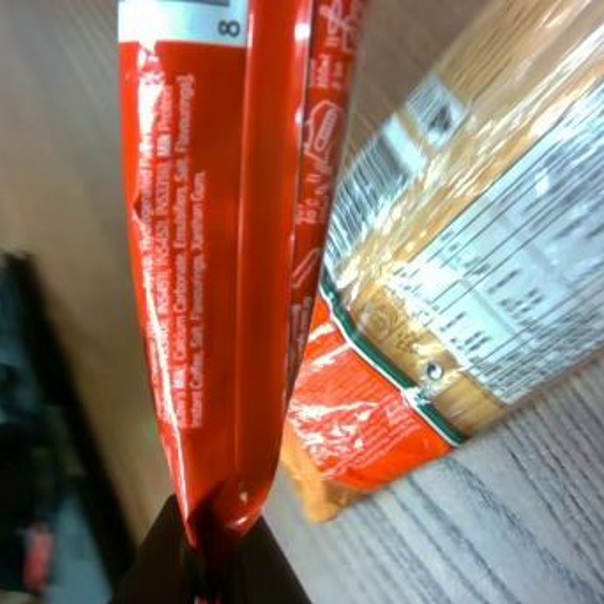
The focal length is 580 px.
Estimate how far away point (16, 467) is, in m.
0.308
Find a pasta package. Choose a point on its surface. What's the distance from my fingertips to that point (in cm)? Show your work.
Where the fingertips would meet: pixel (218, 526), depth ≈ 9.5 cm
Pasta package: pixel (564, 191), depth ≈ 12.4 cm
Forward = object depth - fingertip depth = 12.4 - 9.5 = 2.9 cm
Right of the fingertips ≈ 7.6 cm
Down from the fingertips ≈ -6.2 cm
Distance = sqrt(forward^2 + right^2 + down^2) = sqrt(2.9^2 + 7.6^2 + (-6.2)^2) = 10.2 cm
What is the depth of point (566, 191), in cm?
12.4
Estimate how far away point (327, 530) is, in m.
0.217
